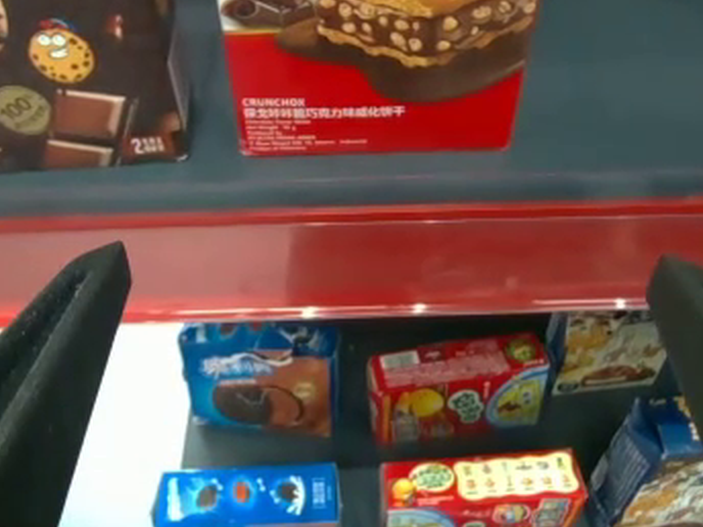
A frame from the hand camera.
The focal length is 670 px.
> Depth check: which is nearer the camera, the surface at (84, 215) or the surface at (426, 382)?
surface at (84, 215)
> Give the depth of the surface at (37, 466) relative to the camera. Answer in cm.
8.7
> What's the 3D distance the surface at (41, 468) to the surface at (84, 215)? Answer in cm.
17.2
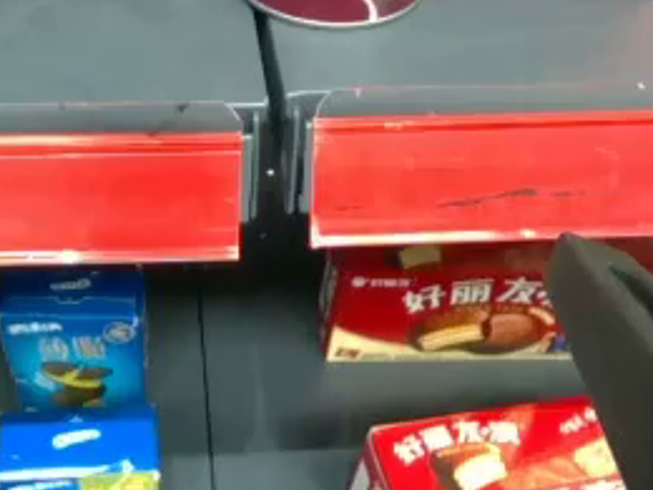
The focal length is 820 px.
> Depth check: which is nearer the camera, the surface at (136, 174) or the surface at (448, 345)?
surface at (136, 174)
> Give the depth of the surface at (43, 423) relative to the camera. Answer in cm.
47.9
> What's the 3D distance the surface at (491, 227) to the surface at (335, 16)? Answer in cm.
8.6
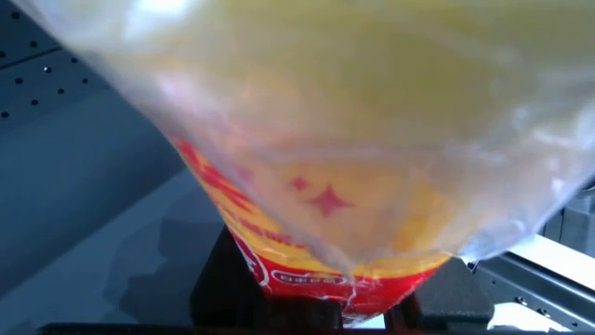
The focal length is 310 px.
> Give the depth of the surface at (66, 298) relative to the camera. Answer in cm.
15.7
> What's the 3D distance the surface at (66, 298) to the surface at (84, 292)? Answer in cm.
0.8
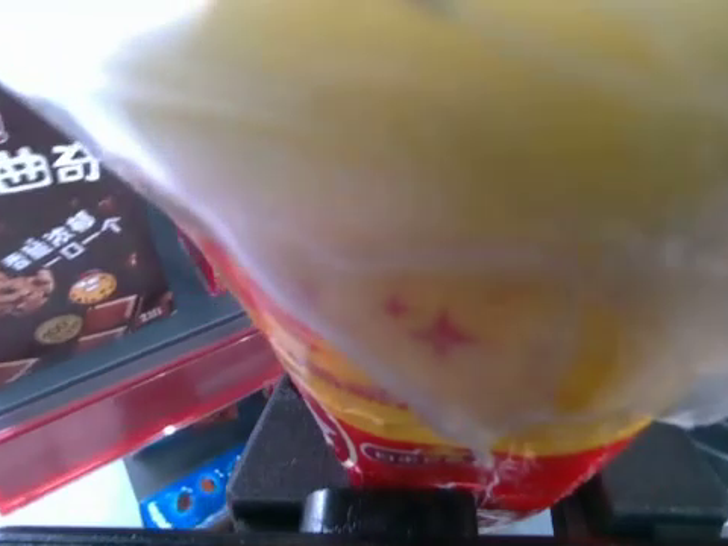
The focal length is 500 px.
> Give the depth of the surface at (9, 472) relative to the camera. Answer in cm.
25.1
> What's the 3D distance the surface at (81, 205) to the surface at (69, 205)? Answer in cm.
0.4
